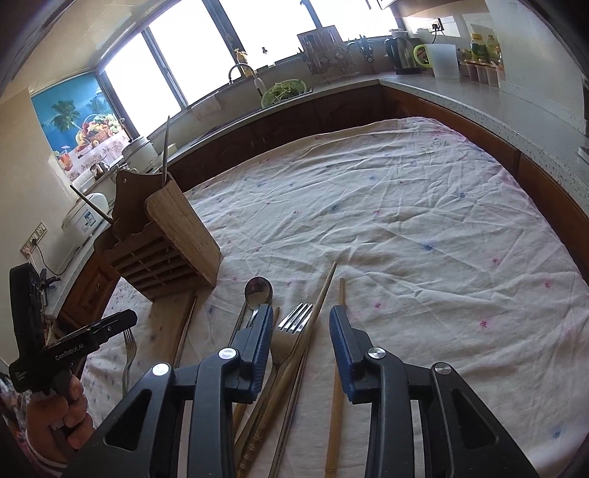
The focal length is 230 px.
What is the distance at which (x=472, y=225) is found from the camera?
0.617ft

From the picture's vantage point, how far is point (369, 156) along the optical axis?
0.36 m

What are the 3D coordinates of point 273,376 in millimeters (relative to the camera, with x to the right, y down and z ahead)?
(-22, 104, 169)

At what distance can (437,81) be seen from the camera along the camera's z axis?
0.53 meters

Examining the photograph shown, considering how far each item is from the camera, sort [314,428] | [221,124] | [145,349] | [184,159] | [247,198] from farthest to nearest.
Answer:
[221,124] > [184,159] > [247,198] > [145,349] > [314,428]

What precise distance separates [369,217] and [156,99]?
7.616 ft

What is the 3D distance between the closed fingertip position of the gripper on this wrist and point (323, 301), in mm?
78

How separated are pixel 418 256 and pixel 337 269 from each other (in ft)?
0.27

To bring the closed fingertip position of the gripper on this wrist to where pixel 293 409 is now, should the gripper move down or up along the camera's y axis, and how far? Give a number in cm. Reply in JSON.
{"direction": "down", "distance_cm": 8.4}

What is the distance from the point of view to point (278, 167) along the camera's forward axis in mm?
442

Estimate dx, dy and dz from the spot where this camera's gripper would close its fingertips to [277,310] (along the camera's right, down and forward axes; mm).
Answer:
(-23, 20, 83)

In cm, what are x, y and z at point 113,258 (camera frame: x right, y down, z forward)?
(-25.2, 0.9, 23.2)

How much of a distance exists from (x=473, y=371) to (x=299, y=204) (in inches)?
11.67

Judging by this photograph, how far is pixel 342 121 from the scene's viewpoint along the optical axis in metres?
1.02

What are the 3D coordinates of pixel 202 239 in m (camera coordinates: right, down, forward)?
(-0.124, -0.016, 0.272)

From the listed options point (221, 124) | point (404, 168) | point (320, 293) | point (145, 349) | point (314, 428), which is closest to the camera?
point (314, 428)

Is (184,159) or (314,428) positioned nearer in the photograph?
(314,428)

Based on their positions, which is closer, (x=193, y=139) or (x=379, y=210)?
(x=379, y=210)

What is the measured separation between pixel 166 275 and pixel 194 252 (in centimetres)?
5.7

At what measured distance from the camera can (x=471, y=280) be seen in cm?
15.5

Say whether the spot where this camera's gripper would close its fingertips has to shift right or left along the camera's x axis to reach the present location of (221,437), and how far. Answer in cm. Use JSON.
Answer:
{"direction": "left", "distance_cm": 2.1}

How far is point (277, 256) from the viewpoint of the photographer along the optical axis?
10.54 inches

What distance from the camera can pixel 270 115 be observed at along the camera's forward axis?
3.318 ft

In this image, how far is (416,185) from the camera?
263 mm

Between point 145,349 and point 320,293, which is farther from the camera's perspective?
point 145,349

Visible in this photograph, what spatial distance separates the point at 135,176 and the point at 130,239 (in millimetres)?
84

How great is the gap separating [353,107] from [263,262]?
1055mm
